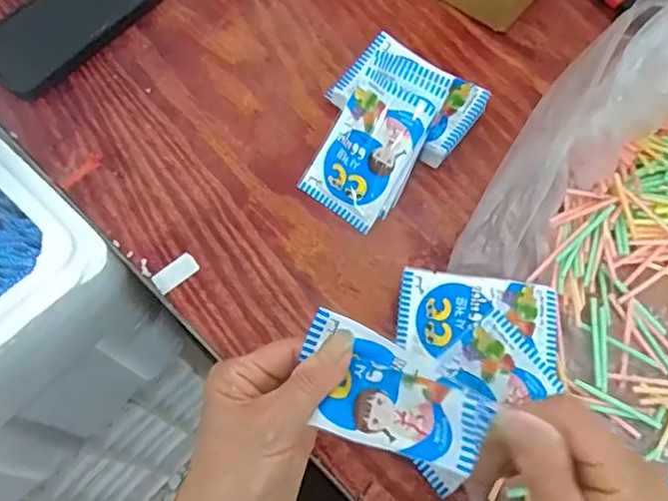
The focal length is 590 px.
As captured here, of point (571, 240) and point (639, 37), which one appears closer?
point (639, 37)

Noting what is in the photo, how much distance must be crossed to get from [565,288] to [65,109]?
0.418m

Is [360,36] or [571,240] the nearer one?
[571,240]

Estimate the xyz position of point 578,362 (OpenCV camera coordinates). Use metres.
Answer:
(0.166, 0.076, 0.390)

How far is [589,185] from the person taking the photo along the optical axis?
1.388ft

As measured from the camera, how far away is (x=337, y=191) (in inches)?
17.41

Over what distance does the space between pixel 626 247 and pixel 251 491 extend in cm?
30.9

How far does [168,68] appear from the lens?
1.686 ft

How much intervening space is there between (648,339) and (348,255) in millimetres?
216

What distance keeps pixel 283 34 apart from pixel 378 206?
19.9 cm

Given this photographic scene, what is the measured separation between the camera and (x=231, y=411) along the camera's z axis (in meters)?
0.292

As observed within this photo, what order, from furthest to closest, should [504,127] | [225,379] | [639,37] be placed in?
[504,127] > [639,37] > [225,379]

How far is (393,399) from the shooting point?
27.7cm

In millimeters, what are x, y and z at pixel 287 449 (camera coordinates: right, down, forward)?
(-23, 96, 284)

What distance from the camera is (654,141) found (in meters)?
0.429

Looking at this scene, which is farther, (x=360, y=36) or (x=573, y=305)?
(x=360, y=36)

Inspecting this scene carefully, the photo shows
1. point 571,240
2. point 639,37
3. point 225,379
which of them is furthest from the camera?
point 571,240

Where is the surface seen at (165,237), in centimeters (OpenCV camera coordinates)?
(-12.6, -1.0, 44.4)

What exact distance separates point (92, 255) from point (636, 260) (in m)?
0.388

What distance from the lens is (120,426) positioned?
718mm

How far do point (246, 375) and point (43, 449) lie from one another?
32.5 centimetres

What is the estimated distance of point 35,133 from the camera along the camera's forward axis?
48.6cm

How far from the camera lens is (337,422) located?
287 mm
